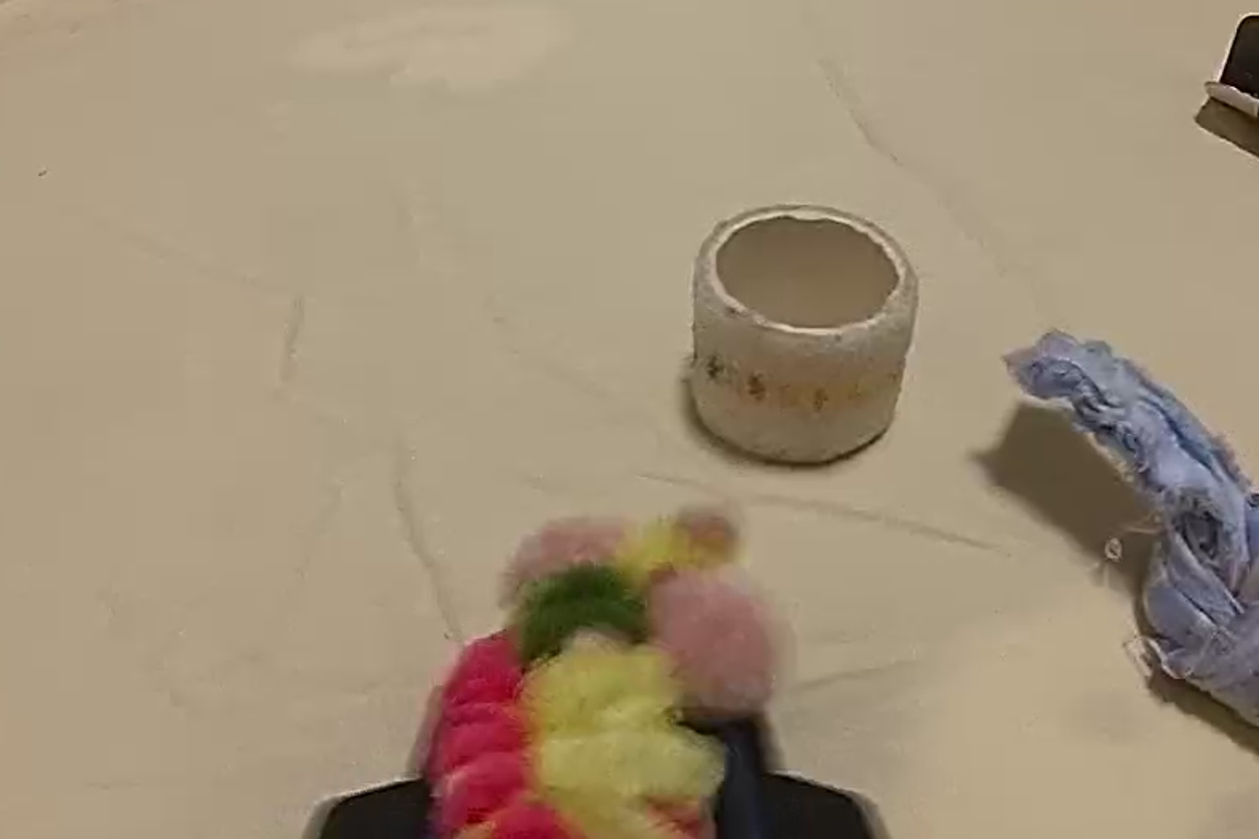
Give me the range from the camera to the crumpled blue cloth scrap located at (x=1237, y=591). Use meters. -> Roughly 0.110 m.
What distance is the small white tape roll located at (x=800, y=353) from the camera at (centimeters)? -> Roughly 13.2 cm.
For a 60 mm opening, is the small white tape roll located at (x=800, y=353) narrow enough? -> Yes.
